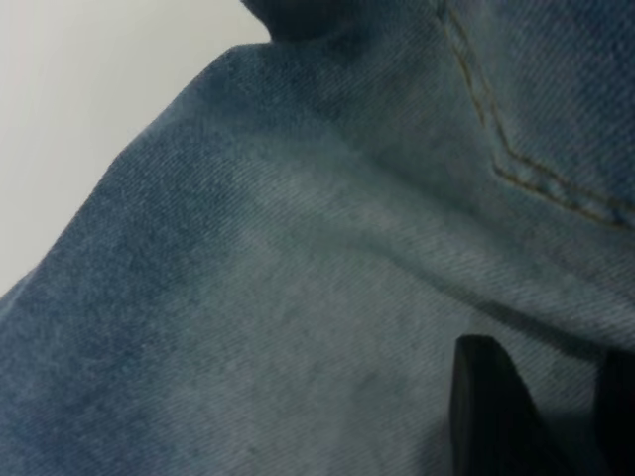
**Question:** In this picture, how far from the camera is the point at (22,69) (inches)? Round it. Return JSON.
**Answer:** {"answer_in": 9}

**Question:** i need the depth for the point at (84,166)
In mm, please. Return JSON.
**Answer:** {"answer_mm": 204}

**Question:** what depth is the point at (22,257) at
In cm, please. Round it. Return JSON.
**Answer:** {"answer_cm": 20}

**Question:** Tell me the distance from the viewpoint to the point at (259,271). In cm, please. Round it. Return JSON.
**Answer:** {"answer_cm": 14}

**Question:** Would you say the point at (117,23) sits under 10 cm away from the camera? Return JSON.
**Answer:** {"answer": false}

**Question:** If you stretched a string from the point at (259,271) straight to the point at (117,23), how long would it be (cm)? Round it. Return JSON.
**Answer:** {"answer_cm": 14}

